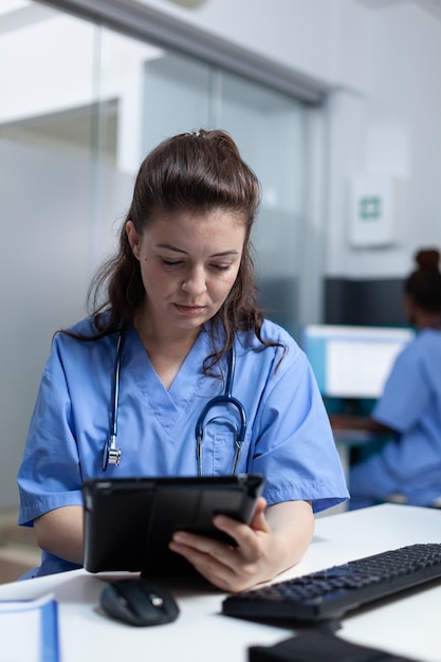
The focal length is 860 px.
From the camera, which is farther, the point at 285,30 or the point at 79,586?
the point at 285,30

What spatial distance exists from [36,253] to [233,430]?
5.01ft

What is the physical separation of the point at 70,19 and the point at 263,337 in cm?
183

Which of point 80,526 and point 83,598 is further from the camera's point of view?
point 80,526

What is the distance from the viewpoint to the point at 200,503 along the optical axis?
964 millimetres

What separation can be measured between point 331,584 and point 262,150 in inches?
118

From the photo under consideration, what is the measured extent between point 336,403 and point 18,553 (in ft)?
5.92

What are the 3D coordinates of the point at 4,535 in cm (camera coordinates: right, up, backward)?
(-66, -63, -264)

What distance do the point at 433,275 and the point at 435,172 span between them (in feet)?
2.42

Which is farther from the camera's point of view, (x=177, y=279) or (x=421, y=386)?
(x=421, y=386)

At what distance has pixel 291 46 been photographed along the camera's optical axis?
3.65m

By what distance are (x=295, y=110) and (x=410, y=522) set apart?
2.83 metres

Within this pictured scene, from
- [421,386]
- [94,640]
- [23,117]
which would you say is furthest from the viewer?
[421,386]

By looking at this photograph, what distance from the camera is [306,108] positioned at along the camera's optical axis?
407 centimetres

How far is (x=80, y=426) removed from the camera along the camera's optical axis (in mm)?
1365

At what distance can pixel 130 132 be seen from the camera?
3064mm

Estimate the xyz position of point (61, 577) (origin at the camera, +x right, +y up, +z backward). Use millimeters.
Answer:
(-206, -321, -1121)

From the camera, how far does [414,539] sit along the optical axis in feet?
4.58

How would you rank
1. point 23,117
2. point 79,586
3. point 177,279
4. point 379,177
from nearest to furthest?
point 79,586 → point 177,279 → point 23,117 → point 379,177

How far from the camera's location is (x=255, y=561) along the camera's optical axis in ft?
3.40

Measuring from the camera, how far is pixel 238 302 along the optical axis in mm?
1517

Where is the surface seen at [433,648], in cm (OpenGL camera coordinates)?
(22, -32, -87)

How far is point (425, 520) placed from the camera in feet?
5.12
